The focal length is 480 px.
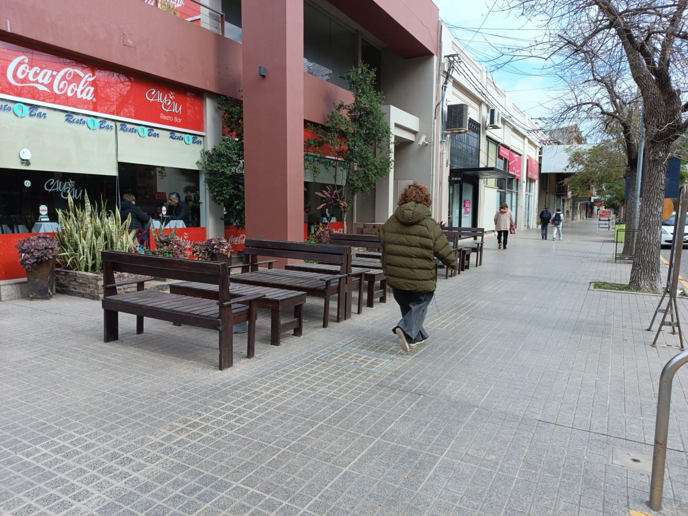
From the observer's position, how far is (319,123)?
48.7 feet

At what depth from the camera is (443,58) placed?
1966 centimetres

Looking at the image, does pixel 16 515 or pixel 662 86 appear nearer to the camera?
pixel 16 515

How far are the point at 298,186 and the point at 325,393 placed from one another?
23.2ft

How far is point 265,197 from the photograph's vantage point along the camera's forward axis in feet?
35.0

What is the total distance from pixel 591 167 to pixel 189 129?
2674 centimetres

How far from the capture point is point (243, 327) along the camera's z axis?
246 inches

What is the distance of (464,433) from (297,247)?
427 cm

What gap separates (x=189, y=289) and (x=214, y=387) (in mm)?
2151

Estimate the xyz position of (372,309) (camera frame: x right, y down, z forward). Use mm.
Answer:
(469, 841, 7891)

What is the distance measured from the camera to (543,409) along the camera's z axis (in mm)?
4031

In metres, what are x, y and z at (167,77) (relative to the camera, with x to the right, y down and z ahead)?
(-3.82, -3.91, 10.45)

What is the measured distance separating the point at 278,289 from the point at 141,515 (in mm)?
3643

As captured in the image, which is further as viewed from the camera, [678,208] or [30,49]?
[30,49]

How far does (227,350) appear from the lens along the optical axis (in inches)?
189

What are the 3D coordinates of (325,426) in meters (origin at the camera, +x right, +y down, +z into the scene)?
(-0.14, 1.28, 3.65)

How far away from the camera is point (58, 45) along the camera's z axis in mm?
8344

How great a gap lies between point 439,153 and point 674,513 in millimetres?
17741

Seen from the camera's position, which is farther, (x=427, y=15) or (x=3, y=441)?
(x=427, y=15)

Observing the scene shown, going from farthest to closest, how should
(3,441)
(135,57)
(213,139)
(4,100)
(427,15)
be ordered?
(427,15) → (213,139) → (135,57) → (4,100) → (3,441)

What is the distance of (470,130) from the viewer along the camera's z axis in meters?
24.6

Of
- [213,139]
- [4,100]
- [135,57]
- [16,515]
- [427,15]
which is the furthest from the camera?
[427,15]

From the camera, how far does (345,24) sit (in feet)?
55.9
